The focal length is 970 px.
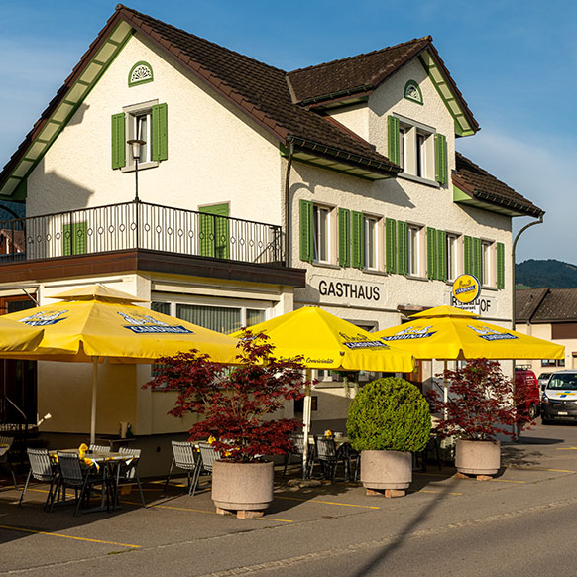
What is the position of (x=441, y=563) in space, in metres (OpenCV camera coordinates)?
(1.44, 2.59, 9.14)

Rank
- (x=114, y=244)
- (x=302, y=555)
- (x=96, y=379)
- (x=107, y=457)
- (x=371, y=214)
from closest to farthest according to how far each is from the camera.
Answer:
(x=302, y=555), (x=107, y=457), (x=96, y=379), (x=114, y=244), (x=371, y=214)

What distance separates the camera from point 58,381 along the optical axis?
59.0 ft

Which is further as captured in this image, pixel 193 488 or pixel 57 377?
pixel 57 377

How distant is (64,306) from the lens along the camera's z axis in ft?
46.0

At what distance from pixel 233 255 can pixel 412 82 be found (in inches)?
360

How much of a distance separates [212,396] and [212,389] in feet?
0.52

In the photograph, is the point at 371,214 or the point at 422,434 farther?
the point at 371,214

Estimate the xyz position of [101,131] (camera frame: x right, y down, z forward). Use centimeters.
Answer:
(-467, -393, 2421)

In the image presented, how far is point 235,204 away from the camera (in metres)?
21.6

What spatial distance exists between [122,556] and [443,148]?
19.8 meters

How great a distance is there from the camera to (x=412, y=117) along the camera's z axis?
2629 centimetres

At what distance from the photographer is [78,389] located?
1772cm

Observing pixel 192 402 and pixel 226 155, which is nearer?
pixel 192 402

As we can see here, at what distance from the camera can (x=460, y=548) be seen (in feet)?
32.6

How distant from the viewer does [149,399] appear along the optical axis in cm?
1713

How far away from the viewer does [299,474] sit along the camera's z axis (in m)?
17.3

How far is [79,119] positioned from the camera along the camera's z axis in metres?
24.7

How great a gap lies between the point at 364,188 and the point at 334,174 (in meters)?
1.32

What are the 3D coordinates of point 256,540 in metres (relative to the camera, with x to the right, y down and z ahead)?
(-0.35, 2.75, 10.61)

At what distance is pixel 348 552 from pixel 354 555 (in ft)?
0.57

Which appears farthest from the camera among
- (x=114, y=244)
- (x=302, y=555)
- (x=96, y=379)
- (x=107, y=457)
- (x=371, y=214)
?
(x=371, y=214)

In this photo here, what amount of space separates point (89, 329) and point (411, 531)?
190 inches
